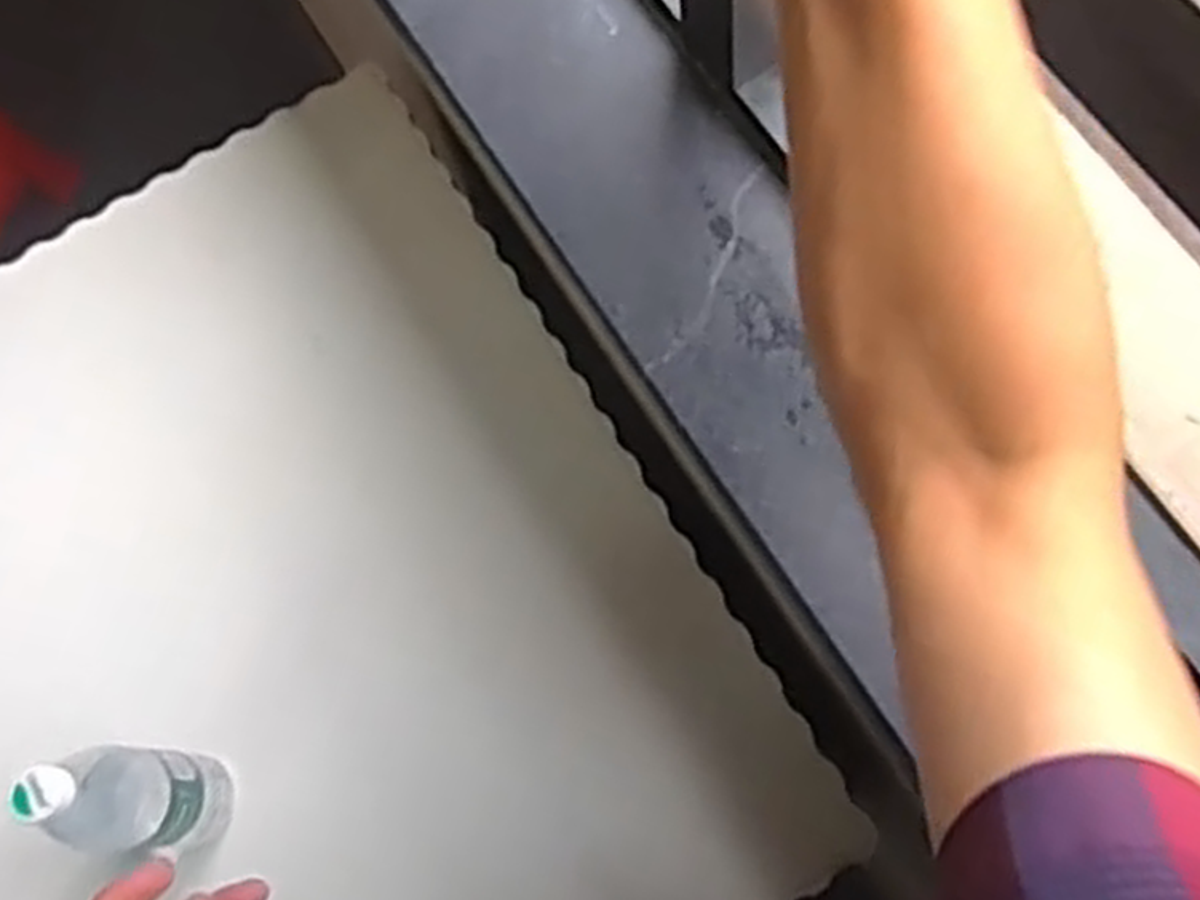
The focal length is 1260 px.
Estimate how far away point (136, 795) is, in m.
0.788
